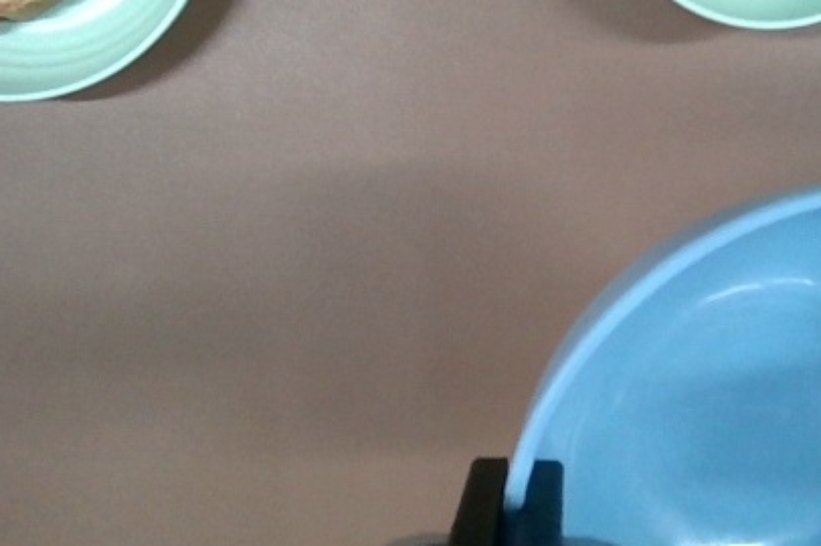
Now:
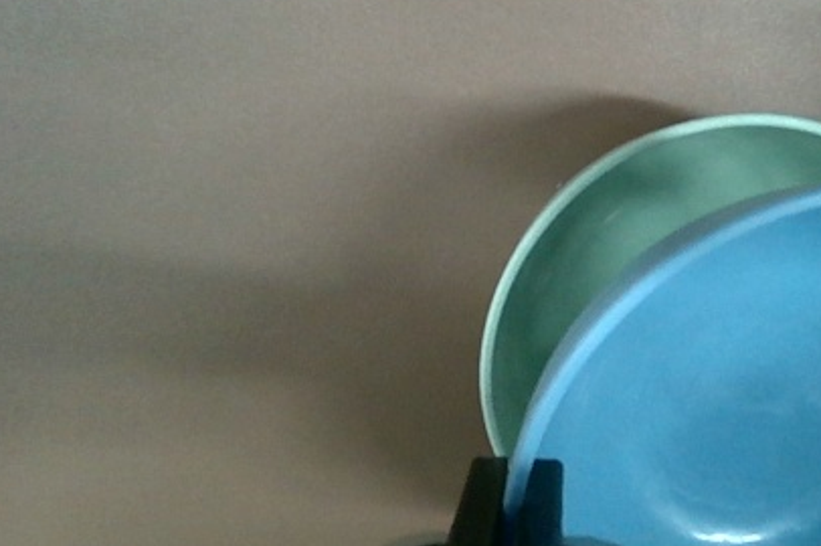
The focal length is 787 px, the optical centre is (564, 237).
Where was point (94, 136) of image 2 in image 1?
hidden
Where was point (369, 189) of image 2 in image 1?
out of view
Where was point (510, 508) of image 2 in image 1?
on the gripper
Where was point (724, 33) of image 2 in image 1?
out of view
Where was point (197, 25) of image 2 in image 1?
out of view
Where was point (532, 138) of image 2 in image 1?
out of view
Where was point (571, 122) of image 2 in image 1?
out of view
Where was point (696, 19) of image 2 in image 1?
out of view
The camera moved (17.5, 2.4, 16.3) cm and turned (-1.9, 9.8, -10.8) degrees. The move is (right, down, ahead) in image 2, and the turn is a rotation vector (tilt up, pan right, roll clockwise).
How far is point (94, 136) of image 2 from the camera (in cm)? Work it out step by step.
Match in image 1: hidden, so can't triangulate
Depth by eye ≈ 22.1 cm
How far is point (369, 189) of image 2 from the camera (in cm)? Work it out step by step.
Match in image 1: out of view, so can't triangulate
Depth by eye ≈ 23.5 cm
